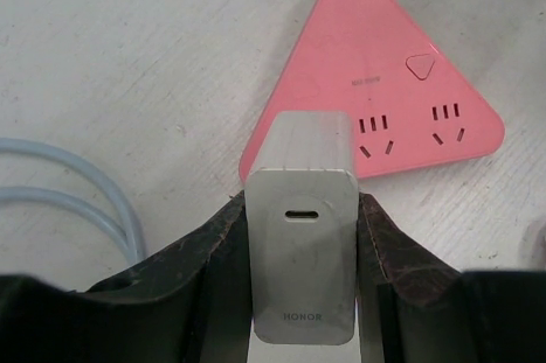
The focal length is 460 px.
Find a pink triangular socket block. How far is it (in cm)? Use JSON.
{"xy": [363, 60], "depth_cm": 24.8}
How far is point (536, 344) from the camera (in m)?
0.031
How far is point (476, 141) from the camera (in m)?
0.258
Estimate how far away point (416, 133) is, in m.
0.254
